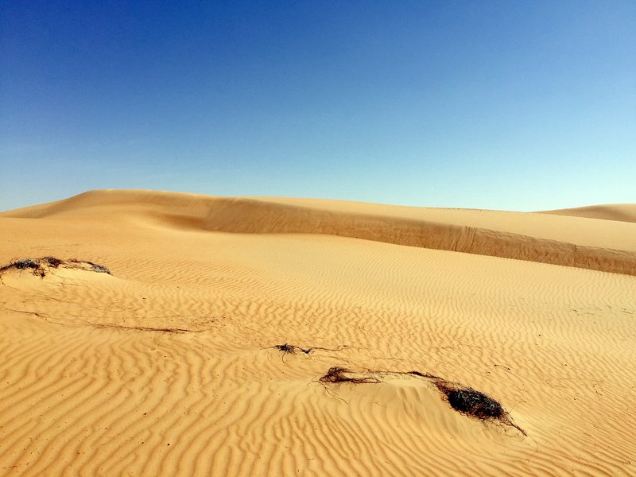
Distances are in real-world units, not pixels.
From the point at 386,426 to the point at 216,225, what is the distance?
28.3 metres

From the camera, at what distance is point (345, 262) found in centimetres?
1794

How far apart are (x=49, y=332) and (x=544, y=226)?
28.8m

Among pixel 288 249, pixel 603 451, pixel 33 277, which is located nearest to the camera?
pixel 603 451

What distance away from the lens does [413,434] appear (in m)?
4.69

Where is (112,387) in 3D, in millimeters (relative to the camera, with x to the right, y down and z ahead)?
(-2594, 1882, 4805)

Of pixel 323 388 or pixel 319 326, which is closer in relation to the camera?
pixel 323 388

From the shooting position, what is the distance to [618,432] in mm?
5680

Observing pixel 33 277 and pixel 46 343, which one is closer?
pixel 46 343

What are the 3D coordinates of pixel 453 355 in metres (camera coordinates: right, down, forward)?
(2.92, 2.52, 8.20)

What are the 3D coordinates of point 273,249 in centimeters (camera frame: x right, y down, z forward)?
(-239, 58, 2058)

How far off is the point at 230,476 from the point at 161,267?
35.8 ft

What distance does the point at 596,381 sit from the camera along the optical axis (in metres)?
7.59

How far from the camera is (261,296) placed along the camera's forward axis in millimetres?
11062

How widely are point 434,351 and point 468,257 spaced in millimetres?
13902

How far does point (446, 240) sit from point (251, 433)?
2176 centimetres

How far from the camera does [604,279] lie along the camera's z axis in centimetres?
1736

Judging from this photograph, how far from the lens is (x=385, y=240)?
24.7 m

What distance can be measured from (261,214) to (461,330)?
2290 centimetres

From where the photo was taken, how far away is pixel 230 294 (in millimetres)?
10859

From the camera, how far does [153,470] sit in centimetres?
356

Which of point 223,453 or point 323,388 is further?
point 323,388

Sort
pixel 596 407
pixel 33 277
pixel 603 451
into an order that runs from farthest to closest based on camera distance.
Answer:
1. pixel 33 277
2. pixel 596 407
3. pixel 603 451
